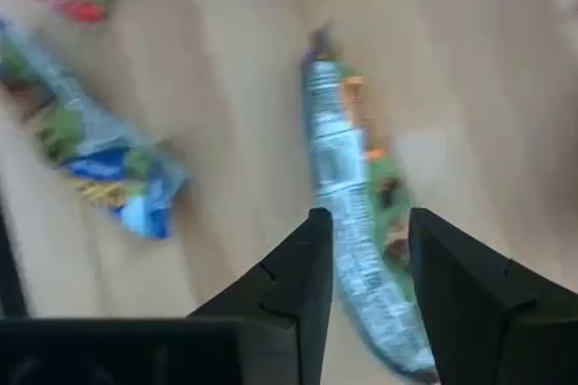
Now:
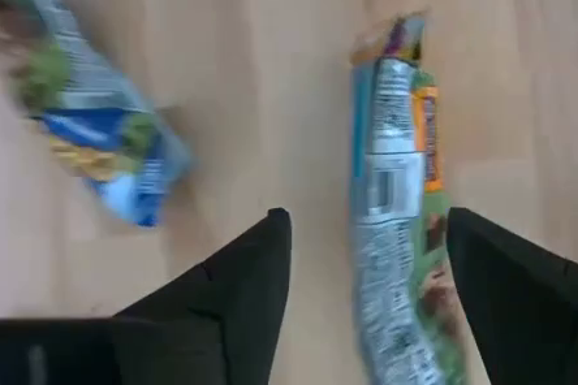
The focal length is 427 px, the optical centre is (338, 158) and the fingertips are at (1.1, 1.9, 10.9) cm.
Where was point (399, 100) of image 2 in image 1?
[327, 92]
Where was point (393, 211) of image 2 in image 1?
[343, 181]
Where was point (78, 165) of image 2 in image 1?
[98, 198]
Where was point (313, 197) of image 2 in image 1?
[288, 186]
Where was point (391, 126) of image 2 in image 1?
[325, 113]
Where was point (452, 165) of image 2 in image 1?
[394, 136]
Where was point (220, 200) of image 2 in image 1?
[219, 205]
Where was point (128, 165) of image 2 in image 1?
[135, 190]
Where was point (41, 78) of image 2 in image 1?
[59, 136]
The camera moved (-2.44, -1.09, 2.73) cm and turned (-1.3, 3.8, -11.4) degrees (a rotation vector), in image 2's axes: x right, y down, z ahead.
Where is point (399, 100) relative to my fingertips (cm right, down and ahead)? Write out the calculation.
In image 1: (327, 92)
Lens distortion: small
Without the rotation = (327, 92) rotated by (1.3, -3.8, 11.4) degrees = (313, 78)
Parallax in x = 313 − 399 = -86 px
Pixels from centre = 313 − 338 = -25 px
Depth = (focal length × move right − pixels from centre × move ahead) ÷ parallax = (427 × (-2.44) − (-25) × 2.73) ÷ (-86) = (-1041.88 − (-68.25)) ÷ (-86) = -973.63 ÷ (-86) = 11.3 cm
Right of the camera = (x − centre x) × depth ÷ focal length = (399 − 338) × 11.3 ÷ 427 = 1.6 cm
Down from the camera = (y − centre y) × depth ÷ focal length = (100 − 158) × 11.3 ÷ 427 = -1.5 cm
From the fingertips = (right, down, depth) − fingertips = (1.6, -1.5, 11.3) − (1.1, 1.9, 10.9) = (0.5, -3.4, 0.4) cm
Would the fingertips close on that exact spot? no
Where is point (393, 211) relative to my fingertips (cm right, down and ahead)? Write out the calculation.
In image 1: (343, 181)
Lens distortion: small
Without the rotation = (343, 181) rotated by (1.3, -3.8, 11.4) degrees = (311, 169)
Parallax in x = 311 − 393 = -82 px
Pixels from centre = 311 − 338 = -27 px
Depth = (focal length × move right − pixels from centre × move ahead) ÷ parallax = (427 × (-2.44) − (-27) × 2.73) ÷ (-82) = (-1041.88 − (-73.71)) ÷ (-82) = -968.17 ÷ (-82) = 11.8 cm
Right of the camera = (x − centre x) × depth ÷ focal length = (393 − 338) × 11.8 ÷ 427 = 1.5 cm
Down from the camera = (y − centre y) × depth ÷ focal length = (211 − 158) × 11.8 ÷ 427 = 1.5 cm
From the fingertips = (right, down, depth) − fingertips = (1.5, 1.5, 11.8) − (1.1, 1.9, 10.9) = (0.4, -0.4, 0.9) cm
Would the fingertips close on that exact spot? maybe
